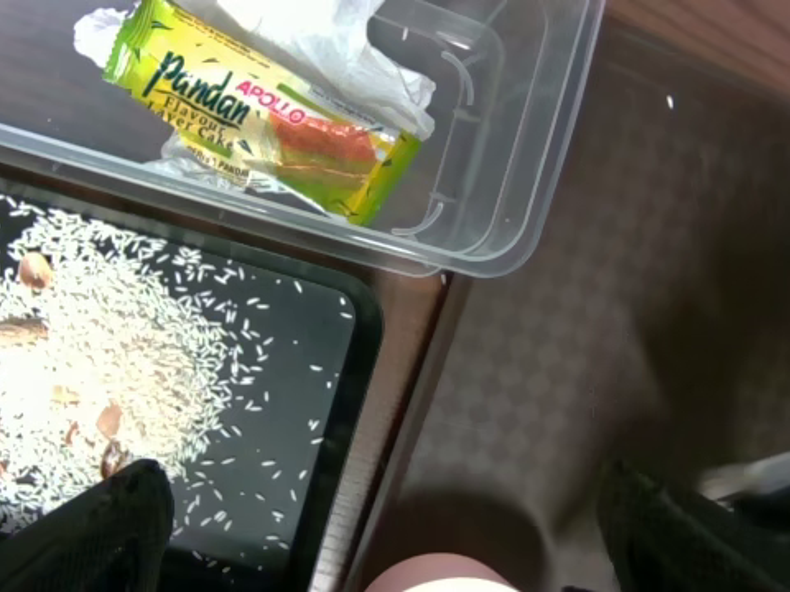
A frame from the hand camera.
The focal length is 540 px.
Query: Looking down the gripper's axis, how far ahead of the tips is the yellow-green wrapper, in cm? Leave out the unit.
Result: 18.6
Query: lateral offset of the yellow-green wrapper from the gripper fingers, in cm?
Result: left by 5.7
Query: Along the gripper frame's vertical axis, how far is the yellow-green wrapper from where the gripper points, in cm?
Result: up by 3.7
